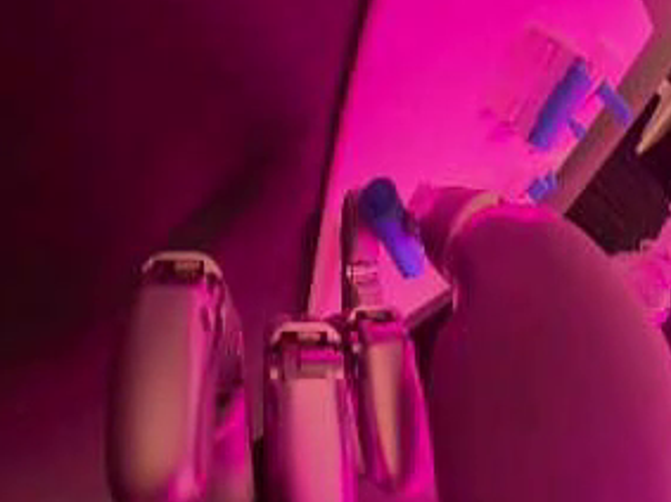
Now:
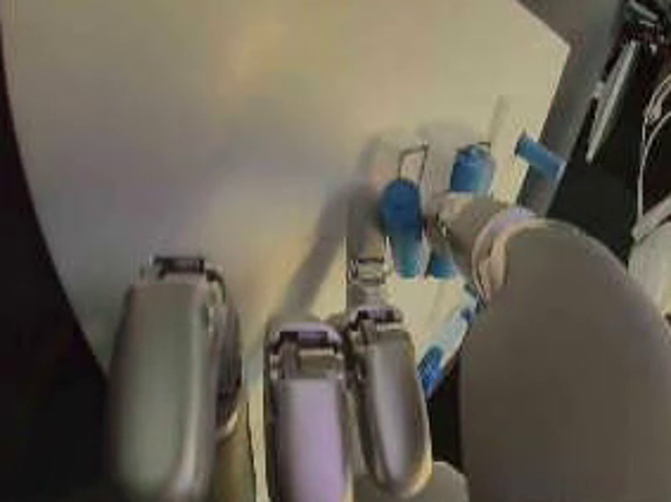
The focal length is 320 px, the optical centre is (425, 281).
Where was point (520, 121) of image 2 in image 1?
[603, 70]
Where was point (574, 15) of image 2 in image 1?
[662, 1]
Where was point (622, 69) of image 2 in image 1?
out of view
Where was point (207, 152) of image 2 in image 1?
out of view
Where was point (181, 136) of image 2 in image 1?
out of view
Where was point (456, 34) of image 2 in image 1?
out of view
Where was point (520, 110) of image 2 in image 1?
[606, 58]
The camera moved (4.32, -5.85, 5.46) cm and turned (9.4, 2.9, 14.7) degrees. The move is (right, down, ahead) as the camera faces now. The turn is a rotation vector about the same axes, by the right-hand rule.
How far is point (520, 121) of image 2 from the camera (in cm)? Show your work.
Match in image 1: (603, 70)
Lens distortion: too large to triangulate
Estimated depth ≈ 24.8 cm
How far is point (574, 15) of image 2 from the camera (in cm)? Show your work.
Match in image 1: (662, 1)
Lens distortion: too large to triangulate
Estimated depth ≈ 25.6 cm
